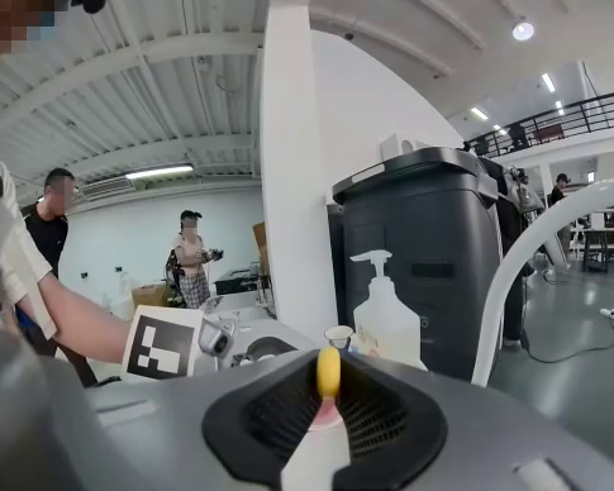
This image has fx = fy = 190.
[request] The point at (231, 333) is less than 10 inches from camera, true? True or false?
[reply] true
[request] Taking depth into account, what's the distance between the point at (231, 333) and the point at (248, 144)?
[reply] 125.1 inches
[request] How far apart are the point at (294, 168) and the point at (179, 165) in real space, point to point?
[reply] 125.1 inches
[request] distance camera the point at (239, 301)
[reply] 45.9 inches
